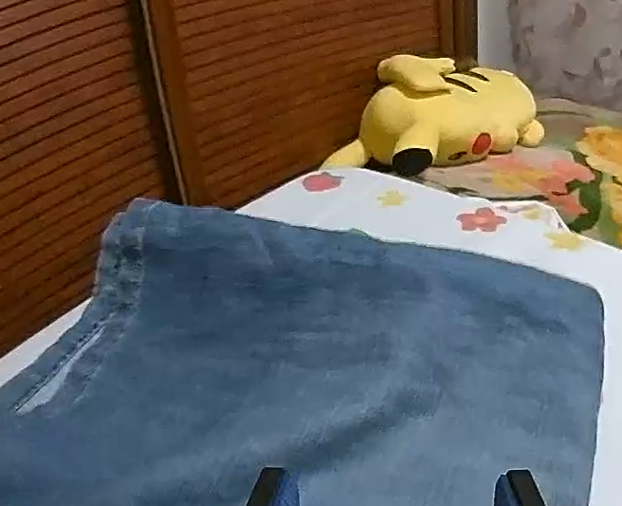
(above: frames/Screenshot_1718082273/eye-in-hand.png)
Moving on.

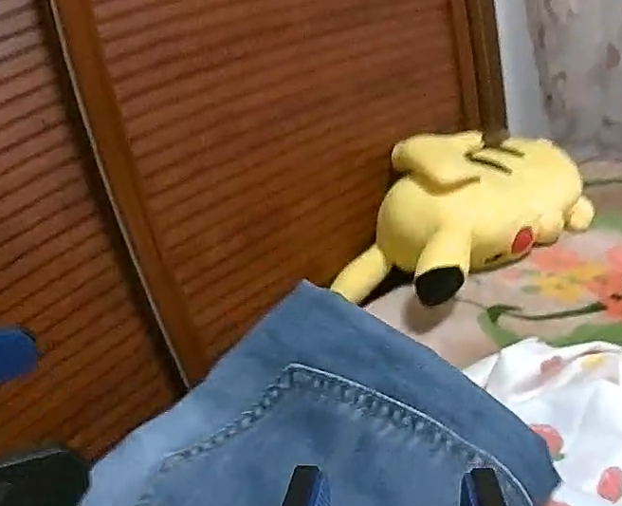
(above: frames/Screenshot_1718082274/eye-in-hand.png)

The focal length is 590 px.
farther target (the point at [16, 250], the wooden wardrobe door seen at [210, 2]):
wooden wardrobe door seen at [210, 2]
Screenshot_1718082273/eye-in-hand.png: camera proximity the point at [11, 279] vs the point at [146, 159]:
point at [11, 279]
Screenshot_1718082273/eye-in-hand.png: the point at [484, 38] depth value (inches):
75
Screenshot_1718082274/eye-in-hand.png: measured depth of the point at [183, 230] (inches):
27
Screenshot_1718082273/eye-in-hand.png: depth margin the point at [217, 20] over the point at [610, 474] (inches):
23
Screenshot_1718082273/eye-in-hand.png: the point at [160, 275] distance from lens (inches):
11
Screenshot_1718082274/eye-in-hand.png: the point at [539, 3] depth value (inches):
63
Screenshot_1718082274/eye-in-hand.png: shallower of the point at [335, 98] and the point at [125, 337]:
point at [125, 337]
